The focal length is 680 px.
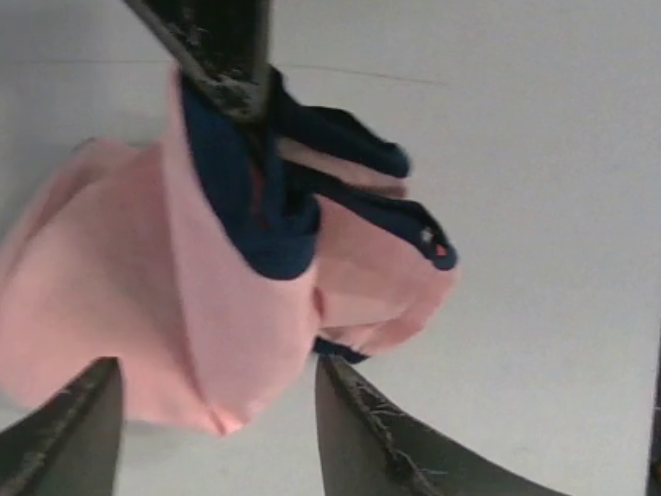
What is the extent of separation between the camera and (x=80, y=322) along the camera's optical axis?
254mm

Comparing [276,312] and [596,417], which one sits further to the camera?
[596,417]

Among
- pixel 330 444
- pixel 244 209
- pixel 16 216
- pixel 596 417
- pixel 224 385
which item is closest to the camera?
pixel 330 444

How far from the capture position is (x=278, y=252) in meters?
0.197

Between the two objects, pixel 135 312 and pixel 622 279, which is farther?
pixel 622 279

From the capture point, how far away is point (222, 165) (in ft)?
0.651

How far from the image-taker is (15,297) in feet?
0.826

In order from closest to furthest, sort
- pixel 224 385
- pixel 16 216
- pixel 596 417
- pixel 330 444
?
pixel 330 444 < pixel 224 385 < pixel 16 216 < pixel 596 417

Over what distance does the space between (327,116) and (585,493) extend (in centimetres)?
19.2

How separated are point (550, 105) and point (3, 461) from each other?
0.265m

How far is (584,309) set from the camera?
29.3cm

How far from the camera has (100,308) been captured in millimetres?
255

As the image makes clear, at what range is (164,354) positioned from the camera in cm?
25.6

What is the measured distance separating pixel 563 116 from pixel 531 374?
0.106 metres

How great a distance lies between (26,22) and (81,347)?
14.0cm

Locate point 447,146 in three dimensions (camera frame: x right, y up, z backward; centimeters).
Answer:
(4.6, 4.1, -29.1)

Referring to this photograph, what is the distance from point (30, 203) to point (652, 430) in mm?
270

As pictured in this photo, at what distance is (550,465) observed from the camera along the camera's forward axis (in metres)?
0.289

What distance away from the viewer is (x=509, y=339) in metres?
0.289

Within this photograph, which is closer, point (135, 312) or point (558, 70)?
point (135, 312)

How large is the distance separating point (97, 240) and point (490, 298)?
16.0cm

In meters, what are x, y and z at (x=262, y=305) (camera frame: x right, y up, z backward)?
(-0.022, -0.018, -0.211)

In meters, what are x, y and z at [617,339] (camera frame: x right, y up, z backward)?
(0.114, -0.038, -0.294)
